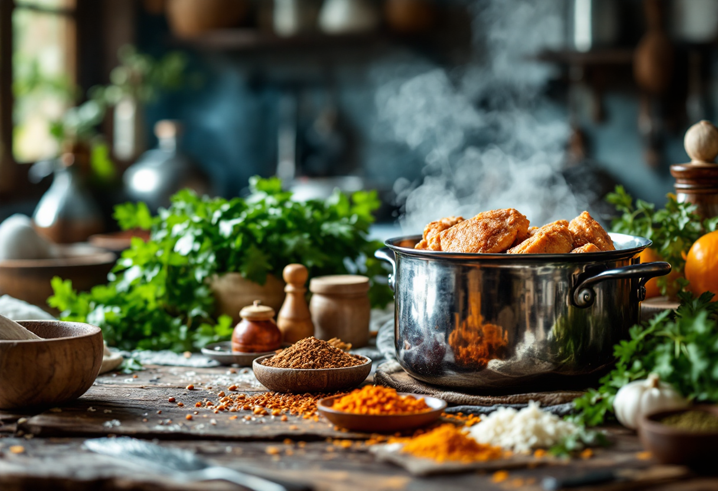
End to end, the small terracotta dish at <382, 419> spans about 10cm.
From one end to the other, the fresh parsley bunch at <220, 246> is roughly 38cm.
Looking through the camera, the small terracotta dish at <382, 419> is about 98cm away.
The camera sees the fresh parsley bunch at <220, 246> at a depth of 132cm.
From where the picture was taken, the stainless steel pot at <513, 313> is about 102cm away.
